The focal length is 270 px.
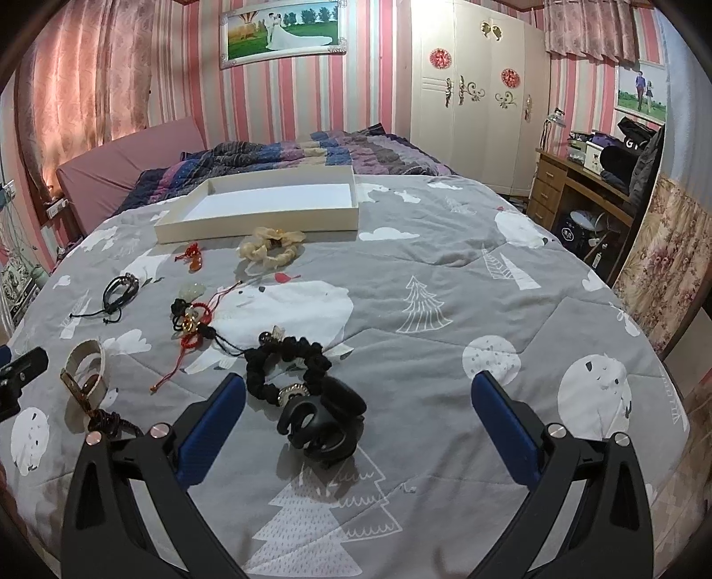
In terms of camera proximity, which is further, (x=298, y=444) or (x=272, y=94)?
(x=272, y=94)

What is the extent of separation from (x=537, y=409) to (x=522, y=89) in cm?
308.3

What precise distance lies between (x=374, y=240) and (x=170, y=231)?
12.20 inches

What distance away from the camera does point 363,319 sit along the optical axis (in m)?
0.24

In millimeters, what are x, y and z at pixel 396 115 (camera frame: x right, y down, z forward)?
(423, -1912, 2491)

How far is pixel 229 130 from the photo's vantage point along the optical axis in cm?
241.5

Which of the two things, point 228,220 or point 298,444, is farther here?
point 228,220

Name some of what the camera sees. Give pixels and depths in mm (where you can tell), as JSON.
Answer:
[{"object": "cluttered desk", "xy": [591, 177]}, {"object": "black scrunchie", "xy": [286, 368], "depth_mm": 203}, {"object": "wardrobe", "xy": [480, 98], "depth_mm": 1908}]

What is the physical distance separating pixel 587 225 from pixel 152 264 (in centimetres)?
245.9

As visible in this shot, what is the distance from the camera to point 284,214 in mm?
348

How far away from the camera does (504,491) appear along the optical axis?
0.398ft

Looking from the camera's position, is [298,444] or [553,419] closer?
[298,444]

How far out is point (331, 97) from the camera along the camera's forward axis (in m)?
2.35

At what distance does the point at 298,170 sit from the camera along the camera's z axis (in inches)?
20.55

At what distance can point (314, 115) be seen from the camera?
2.46 m

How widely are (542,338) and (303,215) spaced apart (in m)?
0.32

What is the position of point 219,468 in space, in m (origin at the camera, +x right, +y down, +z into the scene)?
(-0.089, 0.114, 0.135)

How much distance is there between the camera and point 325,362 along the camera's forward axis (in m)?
0.19
